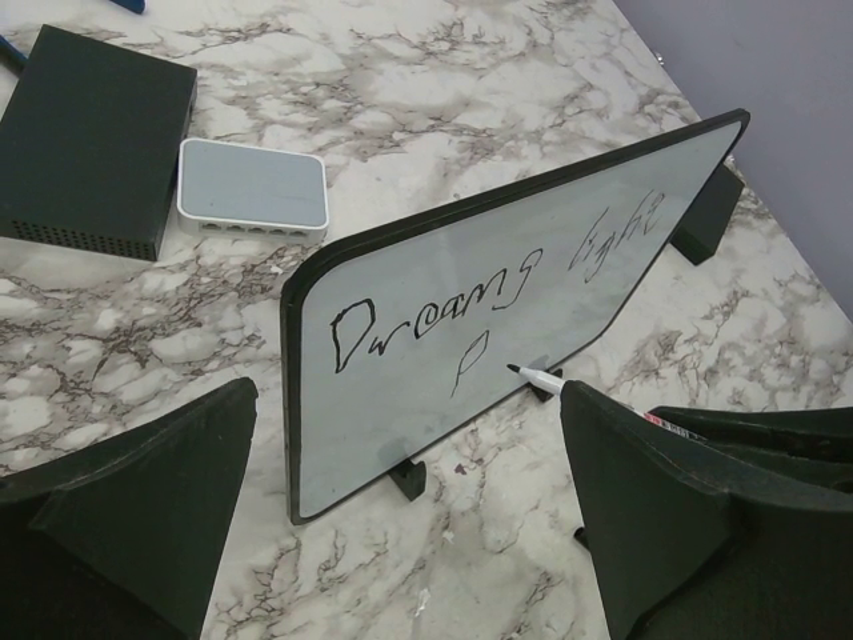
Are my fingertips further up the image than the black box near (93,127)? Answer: No.
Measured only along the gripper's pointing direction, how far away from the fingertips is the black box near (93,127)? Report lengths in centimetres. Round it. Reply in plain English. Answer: In the gripper's forward direction, the gap from the tips to the black box near (93,127) measures 24 centimetres.
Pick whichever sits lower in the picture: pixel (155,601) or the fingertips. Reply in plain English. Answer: In the picture, pixel (155,601) appears lower than the fingertips.
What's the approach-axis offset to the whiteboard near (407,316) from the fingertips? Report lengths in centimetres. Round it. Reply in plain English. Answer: The forward distance from the fingertips along the approach axis to the whiteboard near (407,316) is 5 centimetres.
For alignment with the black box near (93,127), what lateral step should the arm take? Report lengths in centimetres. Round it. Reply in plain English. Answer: The horizontal offset in the image from the tool tip to the black box near (93,127) is 22 centimetres to the left.
